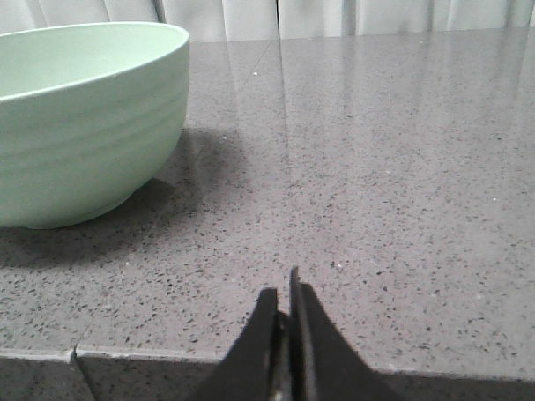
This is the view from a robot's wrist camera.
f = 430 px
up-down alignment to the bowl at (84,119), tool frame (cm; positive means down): -3.4
